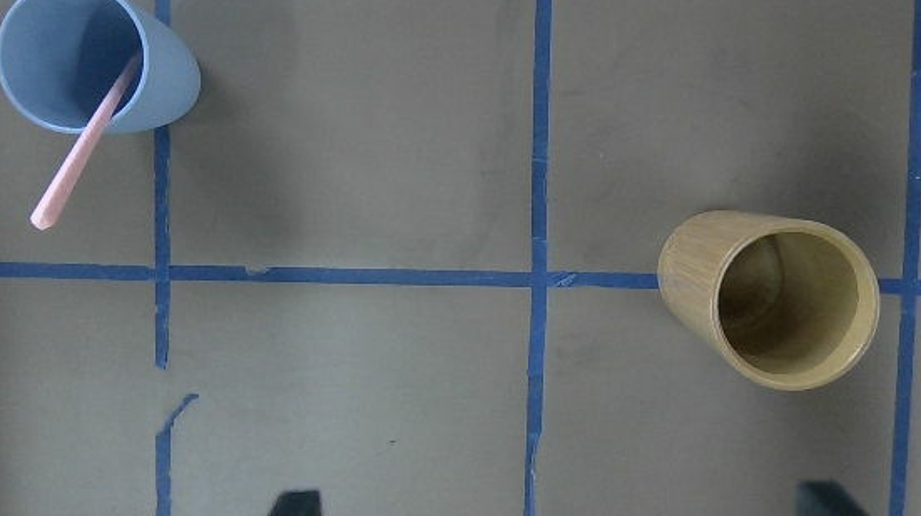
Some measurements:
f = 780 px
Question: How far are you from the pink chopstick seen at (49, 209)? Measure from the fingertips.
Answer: 246 mm.

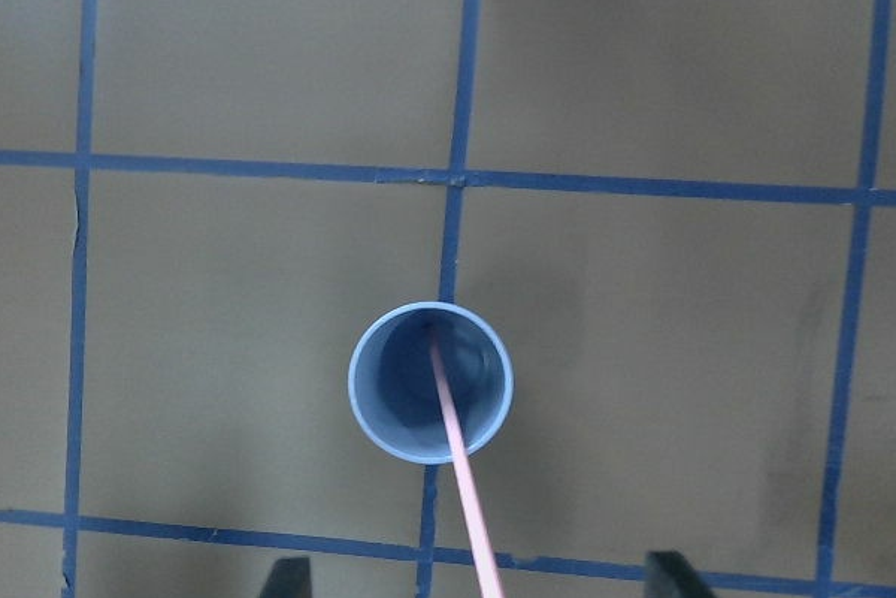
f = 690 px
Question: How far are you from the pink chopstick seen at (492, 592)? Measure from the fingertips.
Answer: 103 mm.

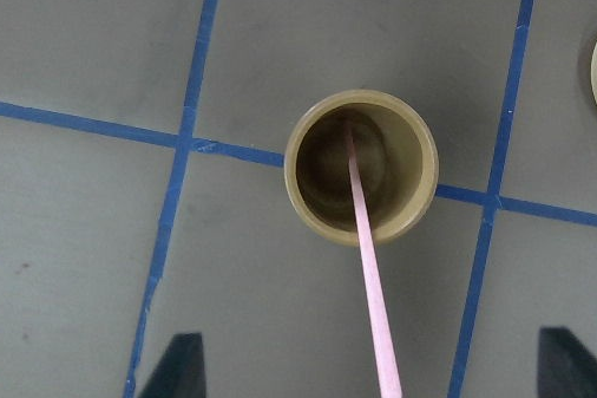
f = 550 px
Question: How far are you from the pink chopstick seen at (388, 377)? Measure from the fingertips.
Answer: 61 mm.

